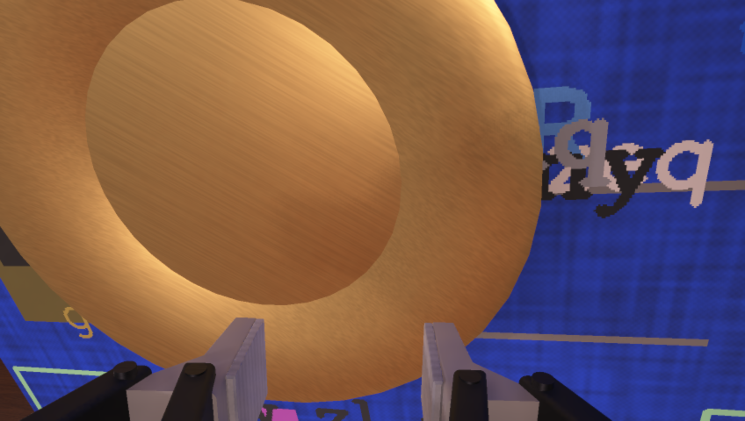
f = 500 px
**Question:** How much must you move, and which ways, to put your fingers on the plate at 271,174? Answer in a sentence.
**Answer:** Travel 34 mm left, 37 mm up and 71 mm forward.

**Question:** For the next grasp on pixel 237,140, shift left or shift right? Answer in a sentence.
**Answer:** For pixel 237,140, it's left.

**Question:** How far do I need to slide sideways to line up with pixel 695,274? Tell me briefly.
**Answer:** Close to 127 mm right.

